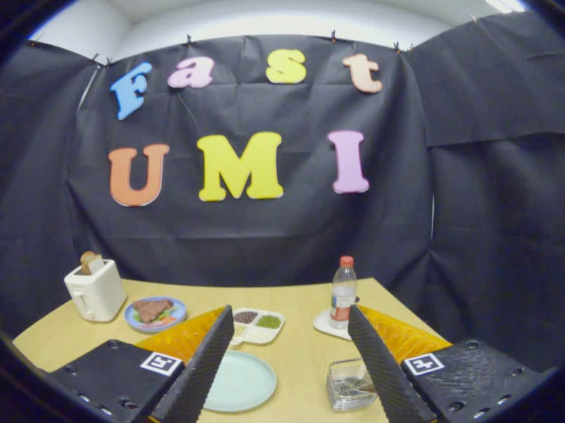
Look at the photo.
Q: Need to know how much deeper the point at 448,262 is than the white divided dish at 257,324.
A: About 27.0 centimetres.
Q: Need to know how much deeper the point at 200,123 is than the wooden table at 300,347.
A: About 46.0 centimetres.
Q: Need to know how much deeper the point at 378,245 is than the bottle at 343,292.
A: About 48.6 centimetres.
Q: What depth does the camera see the point at 385,152 at?
A: About 96.8 centimetres.
Q: How far does the camera sit from the point at 436,68?
A: About 72.5 centimetres.
Q: I'm checking: the point at 363,210 further than 50 centimetres from the camera? Write 1 for yes and 0 for no.
A: 1
